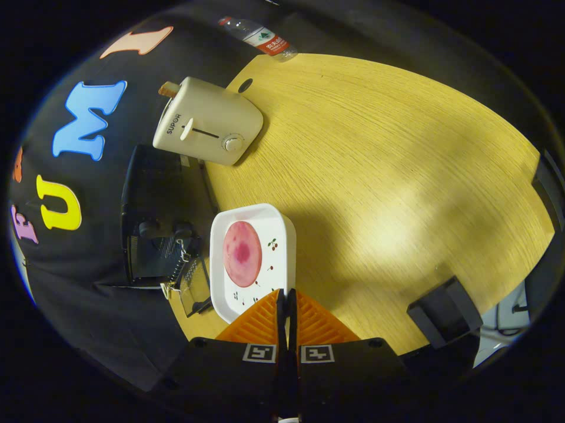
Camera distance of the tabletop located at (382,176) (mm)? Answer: 169 mm or so.
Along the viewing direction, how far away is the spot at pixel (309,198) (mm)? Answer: Close to 229 mm.
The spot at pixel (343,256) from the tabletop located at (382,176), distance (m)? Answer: approx 0.102 m
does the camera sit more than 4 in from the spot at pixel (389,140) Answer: Yes
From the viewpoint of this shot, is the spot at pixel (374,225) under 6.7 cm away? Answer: No
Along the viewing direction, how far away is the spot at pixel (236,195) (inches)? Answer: It's roughly 13.4 in from the lens.
